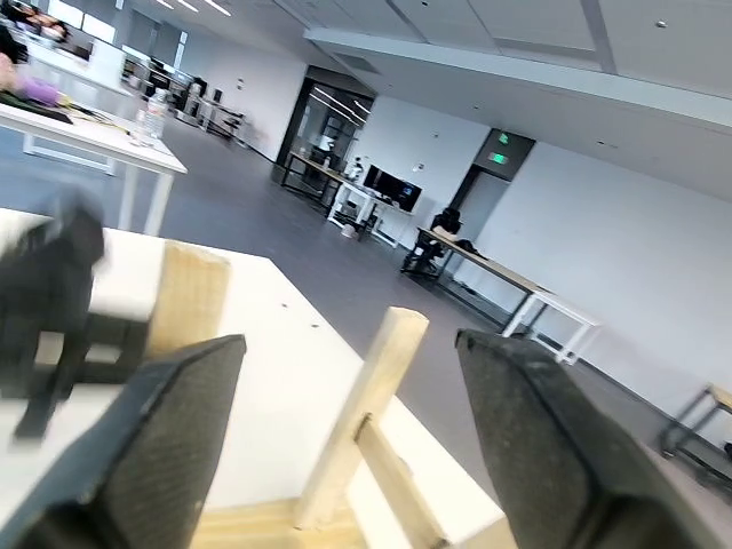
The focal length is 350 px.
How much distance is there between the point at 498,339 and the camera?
0.274ft

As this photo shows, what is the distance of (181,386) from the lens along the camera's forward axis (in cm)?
7.0

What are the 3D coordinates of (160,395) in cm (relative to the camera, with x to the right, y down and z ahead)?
(-3.8, 1.8, 6.4)

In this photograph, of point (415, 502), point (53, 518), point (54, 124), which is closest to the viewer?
point (53, 518)

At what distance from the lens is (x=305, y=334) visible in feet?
1.953

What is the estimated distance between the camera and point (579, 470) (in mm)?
54

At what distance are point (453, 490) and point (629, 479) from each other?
1.539 feet

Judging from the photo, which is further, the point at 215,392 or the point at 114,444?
the point at 215,392

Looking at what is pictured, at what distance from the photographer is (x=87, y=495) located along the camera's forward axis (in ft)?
0.161

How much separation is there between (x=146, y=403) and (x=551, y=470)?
2.86 inches

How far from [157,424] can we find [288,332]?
0.523m

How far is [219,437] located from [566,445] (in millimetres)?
77

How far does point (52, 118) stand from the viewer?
115.5 cm

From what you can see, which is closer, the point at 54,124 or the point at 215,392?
the point at 215,392

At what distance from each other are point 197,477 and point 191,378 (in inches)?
0.89

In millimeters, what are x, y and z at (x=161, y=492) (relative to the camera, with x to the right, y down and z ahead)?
(-37, 36, 64)

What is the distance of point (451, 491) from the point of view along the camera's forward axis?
17.73 inches

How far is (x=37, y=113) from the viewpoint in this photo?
1120 millimetres

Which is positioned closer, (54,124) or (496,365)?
(496,365)

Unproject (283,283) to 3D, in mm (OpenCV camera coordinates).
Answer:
(-168, -33, 722)

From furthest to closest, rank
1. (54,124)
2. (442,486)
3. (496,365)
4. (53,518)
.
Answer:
(54,124)
(442,486)
(496,365)
(53,518)

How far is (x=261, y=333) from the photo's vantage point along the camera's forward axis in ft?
1.790

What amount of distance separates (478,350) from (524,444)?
0.94 inches
